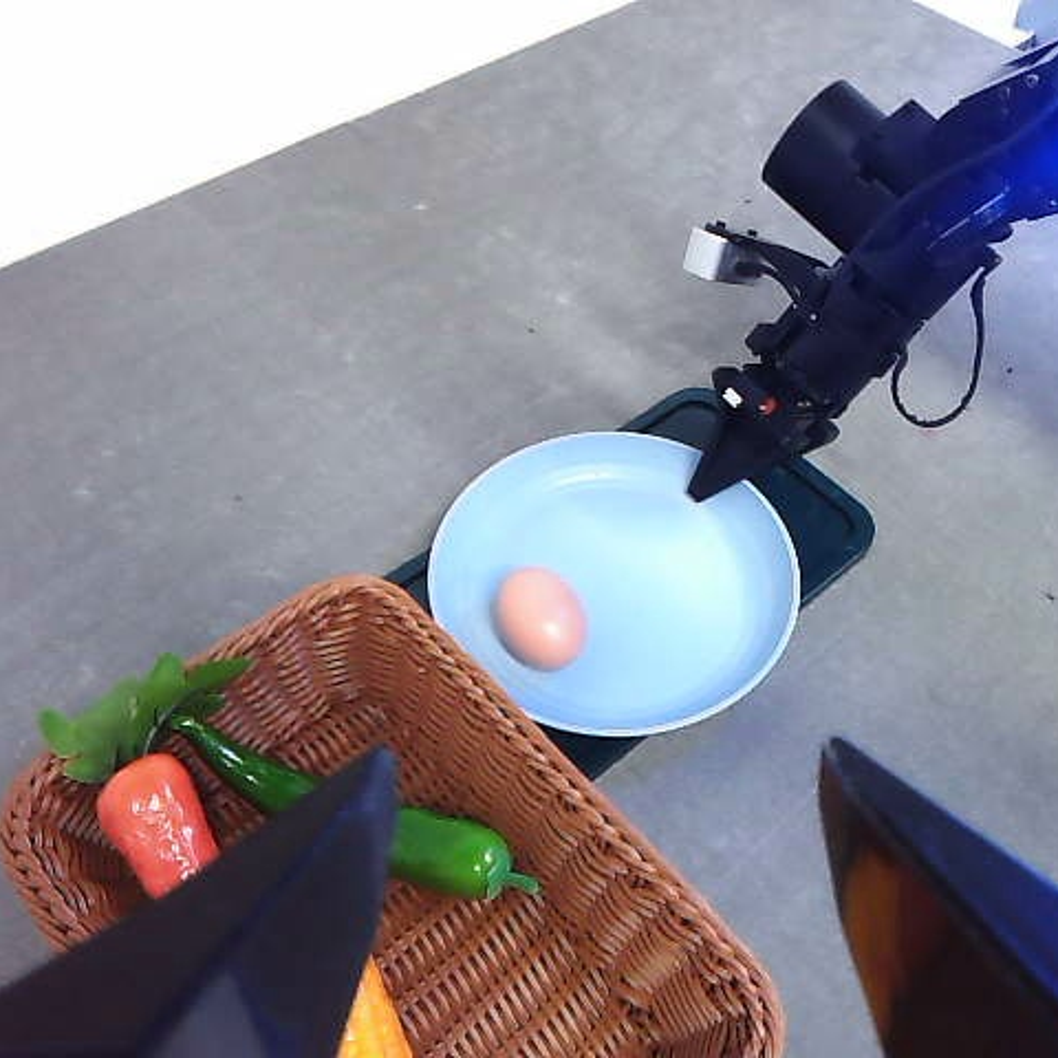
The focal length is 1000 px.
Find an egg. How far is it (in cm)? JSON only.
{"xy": [538, 616], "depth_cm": 53.7}
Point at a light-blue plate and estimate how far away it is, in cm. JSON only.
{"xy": [686, 585], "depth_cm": 58.2}
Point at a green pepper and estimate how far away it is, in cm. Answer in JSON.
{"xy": [459, 858], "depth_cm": 43.2}
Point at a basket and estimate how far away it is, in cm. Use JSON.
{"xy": [618, 964], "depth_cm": 43.8}
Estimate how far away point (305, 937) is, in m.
0.093
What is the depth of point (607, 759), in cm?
51.4
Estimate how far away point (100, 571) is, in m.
0.574
